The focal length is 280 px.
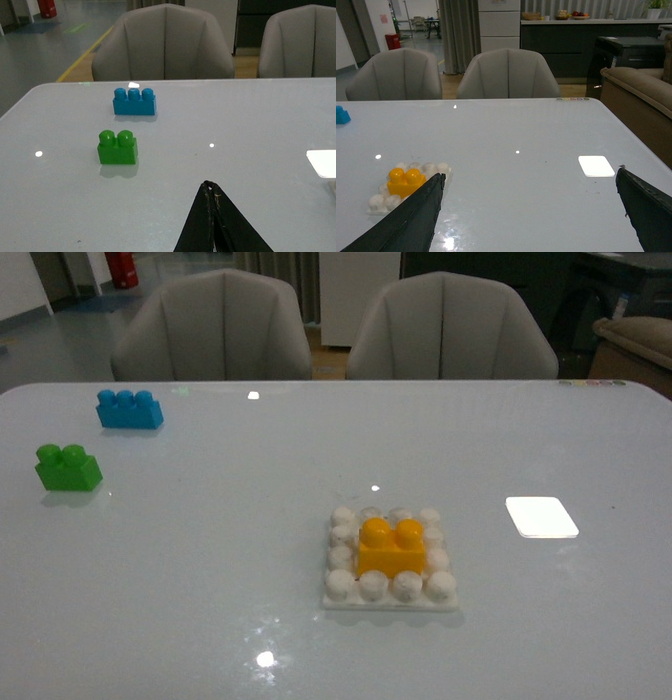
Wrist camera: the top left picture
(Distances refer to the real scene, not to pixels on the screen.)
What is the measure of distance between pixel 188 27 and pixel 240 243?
92.4 cm

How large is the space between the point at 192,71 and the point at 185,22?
0.539ft

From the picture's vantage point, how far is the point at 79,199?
43.7 centimetres

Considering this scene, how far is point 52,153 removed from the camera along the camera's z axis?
54.1 cm

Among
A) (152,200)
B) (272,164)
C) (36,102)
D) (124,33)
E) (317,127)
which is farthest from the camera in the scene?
(124,33)

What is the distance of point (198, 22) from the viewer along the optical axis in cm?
91.3

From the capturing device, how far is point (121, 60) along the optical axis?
94.0 centimetres

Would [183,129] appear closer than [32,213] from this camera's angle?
No

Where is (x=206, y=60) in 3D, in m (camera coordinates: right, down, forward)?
(0.127, -0.215, 0.901)

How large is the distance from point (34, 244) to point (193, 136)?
338 mm

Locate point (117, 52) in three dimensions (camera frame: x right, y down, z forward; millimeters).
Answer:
(-168, -247, 926)

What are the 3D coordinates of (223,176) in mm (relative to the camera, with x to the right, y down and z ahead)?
(96, 87, 469)

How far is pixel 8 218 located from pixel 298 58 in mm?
957

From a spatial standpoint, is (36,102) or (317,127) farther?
(36,102)

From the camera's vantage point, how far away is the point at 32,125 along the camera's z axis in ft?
2.096

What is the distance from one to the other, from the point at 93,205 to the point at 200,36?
2.230ft

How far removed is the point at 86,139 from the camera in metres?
0.576

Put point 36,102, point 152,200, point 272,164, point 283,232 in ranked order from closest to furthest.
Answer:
point 283,232
point 152,200
point 272,164
point 36,102

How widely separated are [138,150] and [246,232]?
471mm

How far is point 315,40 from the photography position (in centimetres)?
93.8

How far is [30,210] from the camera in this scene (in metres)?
0.423

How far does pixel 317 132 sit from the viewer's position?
57.1 centimetres

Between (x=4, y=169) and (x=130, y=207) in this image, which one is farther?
(x=4, y=169)
